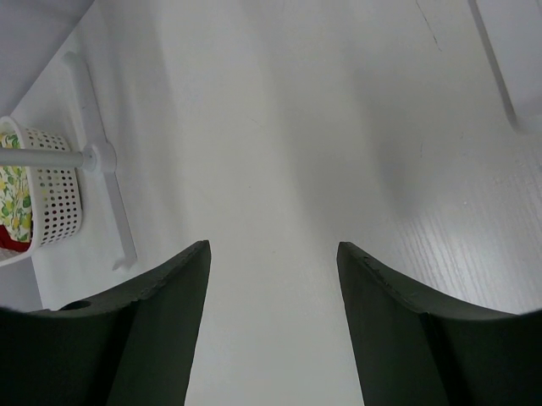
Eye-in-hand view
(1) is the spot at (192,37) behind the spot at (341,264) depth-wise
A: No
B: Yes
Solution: B: Yes
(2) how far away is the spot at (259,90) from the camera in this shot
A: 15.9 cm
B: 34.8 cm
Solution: B: 34.8 cm
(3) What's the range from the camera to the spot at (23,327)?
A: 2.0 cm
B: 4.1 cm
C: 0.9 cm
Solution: B: 4.1 cm
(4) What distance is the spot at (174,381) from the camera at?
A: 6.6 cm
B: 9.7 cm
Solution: B: 9.7 cm
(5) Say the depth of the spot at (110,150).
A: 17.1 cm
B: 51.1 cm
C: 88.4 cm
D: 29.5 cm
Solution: B: 51.1 cm
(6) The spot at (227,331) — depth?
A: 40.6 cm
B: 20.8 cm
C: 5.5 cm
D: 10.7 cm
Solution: A: 40.6 cm
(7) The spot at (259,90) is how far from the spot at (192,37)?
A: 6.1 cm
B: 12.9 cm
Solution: B: 12.9 cm
